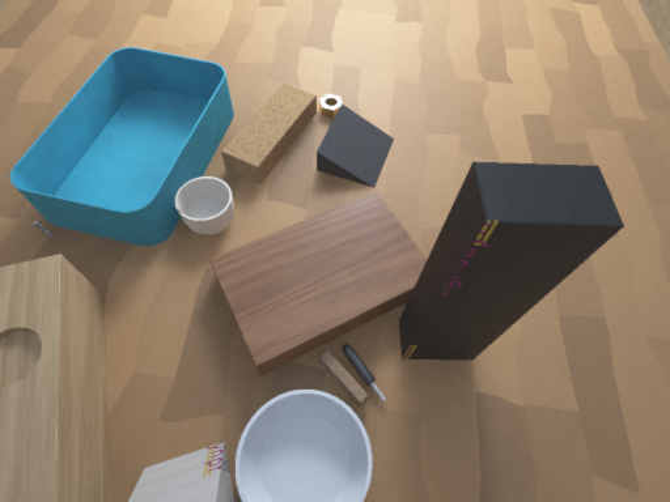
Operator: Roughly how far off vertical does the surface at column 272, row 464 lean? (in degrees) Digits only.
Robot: 90
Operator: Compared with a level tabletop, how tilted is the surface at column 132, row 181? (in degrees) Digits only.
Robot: 0
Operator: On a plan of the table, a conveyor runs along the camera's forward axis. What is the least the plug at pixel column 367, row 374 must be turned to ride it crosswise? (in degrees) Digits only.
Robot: 54
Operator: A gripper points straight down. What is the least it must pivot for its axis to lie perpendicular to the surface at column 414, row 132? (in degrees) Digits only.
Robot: 0
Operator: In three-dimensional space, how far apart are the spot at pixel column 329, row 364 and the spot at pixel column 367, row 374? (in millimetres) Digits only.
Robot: 34
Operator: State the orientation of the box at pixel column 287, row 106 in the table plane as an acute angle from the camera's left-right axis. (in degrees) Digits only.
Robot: 63
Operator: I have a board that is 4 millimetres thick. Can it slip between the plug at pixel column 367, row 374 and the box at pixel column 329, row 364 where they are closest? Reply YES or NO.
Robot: YES
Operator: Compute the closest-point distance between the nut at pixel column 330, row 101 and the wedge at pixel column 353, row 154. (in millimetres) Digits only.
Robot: 13
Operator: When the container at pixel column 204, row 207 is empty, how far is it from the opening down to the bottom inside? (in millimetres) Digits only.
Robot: 27
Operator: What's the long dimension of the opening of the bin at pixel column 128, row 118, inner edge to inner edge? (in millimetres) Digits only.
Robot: 219
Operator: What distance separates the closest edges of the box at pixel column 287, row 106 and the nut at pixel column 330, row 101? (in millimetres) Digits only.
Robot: 7
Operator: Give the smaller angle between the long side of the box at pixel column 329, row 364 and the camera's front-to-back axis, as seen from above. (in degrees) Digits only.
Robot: 46
